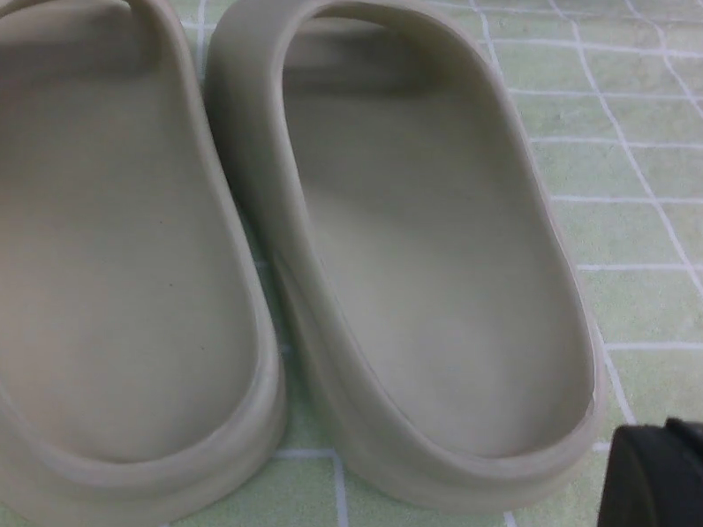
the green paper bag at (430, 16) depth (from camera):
No green paper bag in this image
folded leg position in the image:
Not found
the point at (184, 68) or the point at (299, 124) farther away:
The point at (299, 124)
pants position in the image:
No pants visible
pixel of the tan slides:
(93, 273)
